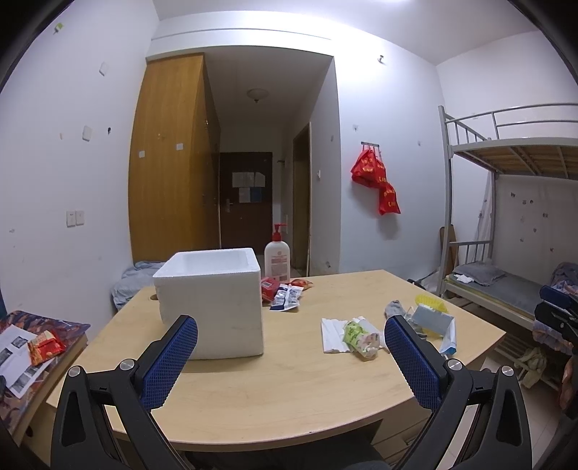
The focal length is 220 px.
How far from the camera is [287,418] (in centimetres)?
23.1

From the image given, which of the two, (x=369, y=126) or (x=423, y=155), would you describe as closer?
(x=369, y=126)

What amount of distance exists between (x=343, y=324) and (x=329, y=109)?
7.030 feet

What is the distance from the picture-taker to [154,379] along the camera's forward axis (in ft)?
0.20

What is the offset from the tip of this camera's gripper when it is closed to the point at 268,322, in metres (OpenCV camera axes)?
(-0.050, 0.127, 0.364)

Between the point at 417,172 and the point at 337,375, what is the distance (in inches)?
92.33

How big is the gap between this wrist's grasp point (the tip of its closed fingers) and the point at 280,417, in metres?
0.21

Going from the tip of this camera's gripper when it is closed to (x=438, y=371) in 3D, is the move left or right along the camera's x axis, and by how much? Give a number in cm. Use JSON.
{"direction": "right", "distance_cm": 5.5}

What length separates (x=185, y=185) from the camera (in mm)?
1642

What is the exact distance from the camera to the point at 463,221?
6.831 ft

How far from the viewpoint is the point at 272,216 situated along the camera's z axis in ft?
14.49

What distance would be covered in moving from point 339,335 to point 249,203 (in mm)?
4104

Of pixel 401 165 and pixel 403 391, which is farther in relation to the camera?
pixel 401 165

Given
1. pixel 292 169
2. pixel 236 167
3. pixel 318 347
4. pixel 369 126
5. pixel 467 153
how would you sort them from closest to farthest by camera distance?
pixel 318 347 < pixel 467 153 < pixel 369 126 < pixel 292 169 < pixel 236 167

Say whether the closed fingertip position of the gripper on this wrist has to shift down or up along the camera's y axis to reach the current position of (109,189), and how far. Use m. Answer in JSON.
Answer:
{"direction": "up", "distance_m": 0.495}

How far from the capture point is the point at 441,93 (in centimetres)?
186.7

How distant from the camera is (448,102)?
6.022ft

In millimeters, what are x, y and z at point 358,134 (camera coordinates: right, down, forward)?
(619, -1071, 1770)

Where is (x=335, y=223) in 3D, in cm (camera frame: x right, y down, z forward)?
(41.7, -26.0, 201.2)

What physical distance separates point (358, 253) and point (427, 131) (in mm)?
1688

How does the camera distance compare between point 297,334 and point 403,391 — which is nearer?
point 403,391

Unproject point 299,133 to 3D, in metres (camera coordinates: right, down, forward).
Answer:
(0.131, -1.687, 2.852)

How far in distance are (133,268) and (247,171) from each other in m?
3.14

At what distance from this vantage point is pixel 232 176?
4.09 metres

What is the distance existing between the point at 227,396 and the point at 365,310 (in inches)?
15.63

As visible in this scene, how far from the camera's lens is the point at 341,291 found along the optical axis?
0.67m

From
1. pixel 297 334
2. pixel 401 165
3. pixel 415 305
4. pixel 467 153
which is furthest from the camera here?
pixel 401 165
